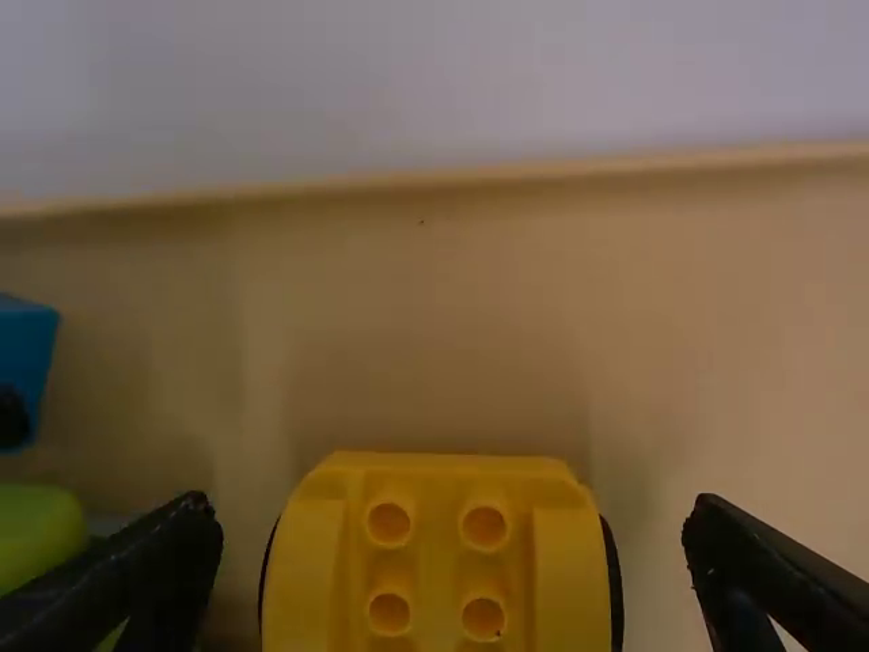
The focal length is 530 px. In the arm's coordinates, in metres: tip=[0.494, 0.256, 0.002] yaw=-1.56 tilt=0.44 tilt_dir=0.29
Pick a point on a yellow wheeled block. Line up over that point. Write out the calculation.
Yellow wheeled block: pixel (437, 563)
Where the gripper would land: (448, 523)
Gap right in the picture ≈ -0.001 m
Gap up in the picture ≈ -0.005 m
Picture right, in the arm's axes = (cos(yaw), sin(yaw)) = (cos(-1.56), sin(-1.56)) = (0.011, -1.000)
Picture up, in the arm's axes = (-sin(yaw), cos(yaw)) = (1.000, 0.011)
Move = gap right × picture right + gap up × picture up = -0.001 × (0.011, -1.000) + (-0.005) × (1.000, 0.011) = (-0.005, 0.001) m
New position = tip + move = (0.494, 0.256) + (-0.005, 0.001) = (0.489, 0.257) m
Distance to move = √((-0.005)² + 0.001²) = 0.005 m
Lined up before the move (within 0.02 m)? 0.005 < 0.02, so yes
